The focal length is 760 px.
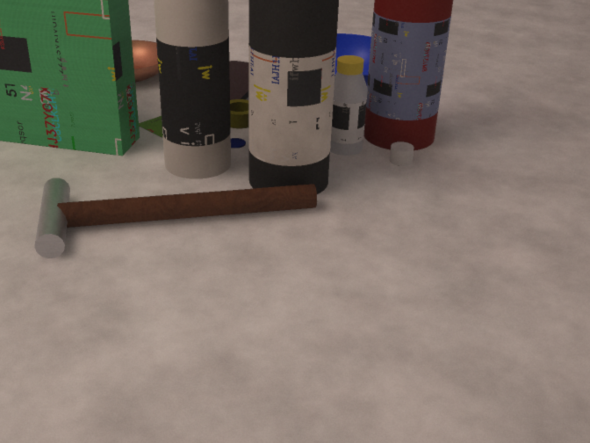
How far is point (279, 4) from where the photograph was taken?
698mm

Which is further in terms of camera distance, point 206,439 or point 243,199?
point 243,199

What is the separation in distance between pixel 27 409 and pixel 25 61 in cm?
45.4

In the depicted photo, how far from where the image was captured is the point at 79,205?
0.730 metres

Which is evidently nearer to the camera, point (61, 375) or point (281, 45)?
point (61, 375)

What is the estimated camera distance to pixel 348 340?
0.609 meters

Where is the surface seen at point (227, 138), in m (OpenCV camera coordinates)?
(-0.075, -0.092, 0.839)

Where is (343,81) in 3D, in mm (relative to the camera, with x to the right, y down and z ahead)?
(55, -158, 857)

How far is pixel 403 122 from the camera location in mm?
893

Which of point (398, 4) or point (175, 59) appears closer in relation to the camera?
point (175, 59)

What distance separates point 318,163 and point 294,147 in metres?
0.037

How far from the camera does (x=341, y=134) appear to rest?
88.5 cm

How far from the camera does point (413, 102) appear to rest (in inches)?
34.63

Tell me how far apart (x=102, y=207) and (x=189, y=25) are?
0.653 ft

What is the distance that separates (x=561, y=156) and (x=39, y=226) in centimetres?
60.1

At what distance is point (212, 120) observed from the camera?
0.808m

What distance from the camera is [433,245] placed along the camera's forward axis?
734 mm
